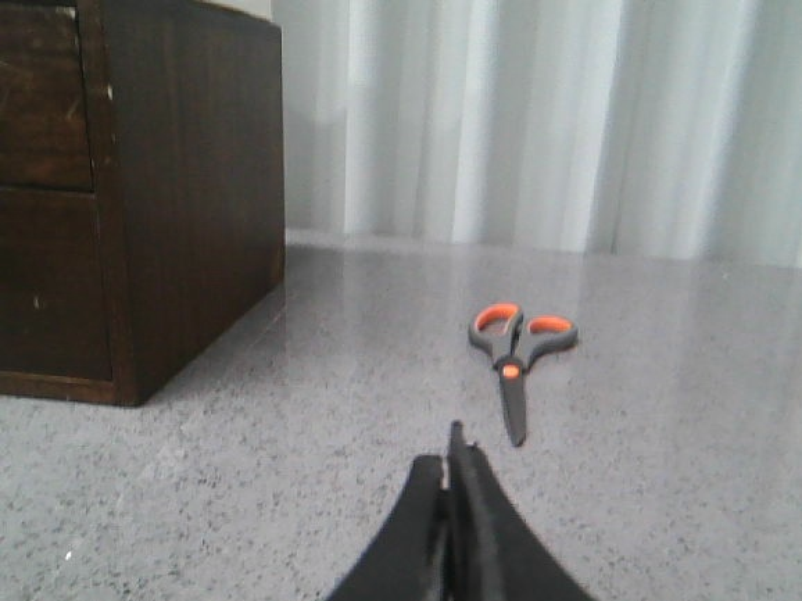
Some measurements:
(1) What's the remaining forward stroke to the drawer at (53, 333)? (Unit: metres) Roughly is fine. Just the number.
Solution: 0.22
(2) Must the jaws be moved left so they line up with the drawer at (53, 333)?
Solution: Yes.
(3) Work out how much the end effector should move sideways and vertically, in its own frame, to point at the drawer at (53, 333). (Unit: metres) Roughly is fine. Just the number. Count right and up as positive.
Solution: -0.20, -0.06
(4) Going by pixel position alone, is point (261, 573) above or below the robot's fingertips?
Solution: Below.
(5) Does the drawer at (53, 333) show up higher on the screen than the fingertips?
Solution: Yes.
